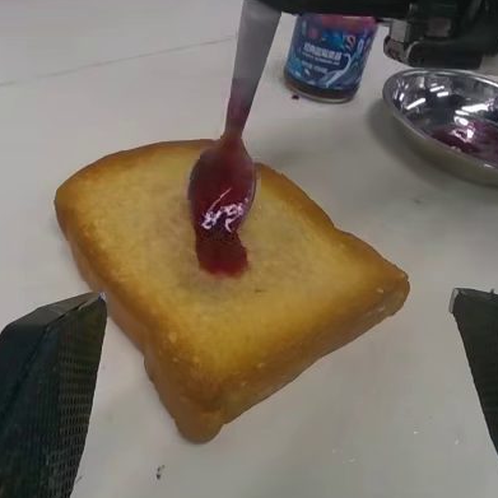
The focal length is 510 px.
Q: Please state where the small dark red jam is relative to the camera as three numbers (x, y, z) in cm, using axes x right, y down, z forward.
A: (-0.7, -3.2, 19.5)
